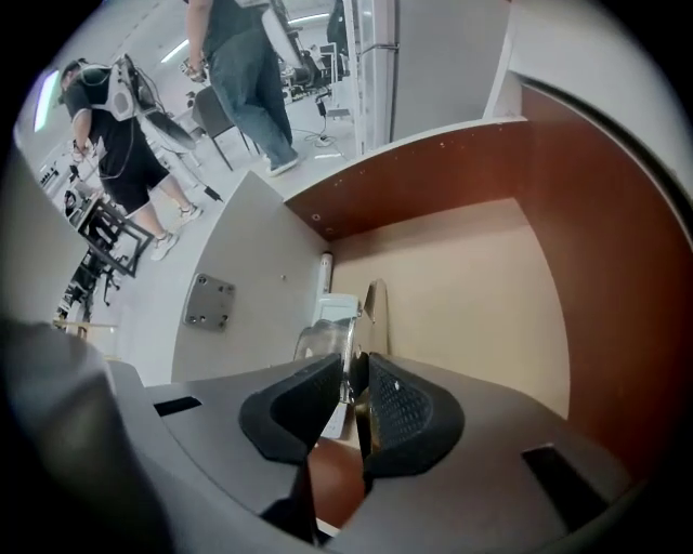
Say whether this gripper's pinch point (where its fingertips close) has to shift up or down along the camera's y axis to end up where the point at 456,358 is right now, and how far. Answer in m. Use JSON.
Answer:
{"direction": "down", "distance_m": 0.028}

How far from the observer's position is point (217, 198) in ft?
3.436

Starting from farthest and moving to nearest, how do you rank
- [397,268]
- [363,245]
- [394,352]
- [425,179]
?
[363,245], [397,268], [394,352], [425,179]

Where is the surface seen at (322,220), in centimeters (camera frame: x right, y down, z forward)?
(-4.6, -7.8, 21.7)

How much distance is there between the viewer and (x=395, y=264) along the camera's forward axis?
199 millimetres

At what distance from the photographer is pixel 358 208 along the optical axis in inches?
7.69

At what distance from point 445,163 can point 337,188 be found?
0.115 m

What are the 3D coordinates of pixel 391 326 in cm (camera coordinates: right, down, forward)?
(4.1, 5.7, 18.0)

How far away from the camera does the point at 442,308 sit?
157 millimetres

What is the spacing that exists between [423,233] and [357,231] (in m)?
0.093

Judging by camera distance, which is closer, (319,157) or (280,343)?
(280,343)

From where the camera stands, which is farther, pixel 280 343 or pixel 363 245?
pixel 363 245

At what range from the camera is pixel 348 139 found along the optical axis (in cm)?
122.0

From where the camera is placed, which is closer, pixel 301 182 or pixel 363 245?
pixel 363 245

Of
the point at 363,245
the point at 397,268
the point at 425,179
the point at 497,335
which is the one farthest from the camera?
the point at 363,245

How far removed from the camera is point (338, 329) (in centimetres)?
11.6

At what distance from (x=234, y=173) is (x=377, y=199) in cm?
178.4

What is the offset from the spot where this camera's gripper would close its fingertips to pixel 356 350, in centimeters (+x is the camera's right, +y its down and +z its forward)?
(0.8, -0.1, 0.2)

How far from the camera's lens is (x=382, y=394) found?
3.39 inches

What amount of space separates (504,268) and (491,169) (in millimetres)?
103

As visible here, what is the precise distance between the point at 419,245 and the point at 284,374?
7.31 inches

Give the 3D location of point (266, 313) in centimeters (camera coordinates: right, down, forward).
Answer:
(-9.7, 4.1, 16.4)

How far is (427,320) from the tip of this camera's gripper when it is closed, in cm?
10.0

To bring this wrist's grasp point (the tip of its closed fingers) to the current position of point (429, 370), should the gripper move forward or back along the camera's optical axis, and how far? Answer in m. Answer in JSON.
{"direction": "back", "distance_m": 0.028}

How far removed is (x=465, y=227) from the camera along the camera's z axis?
0.543 feet

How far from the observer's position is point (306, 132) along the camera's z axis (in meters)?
1.380

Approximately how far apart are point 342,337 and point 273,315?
0.334 ft
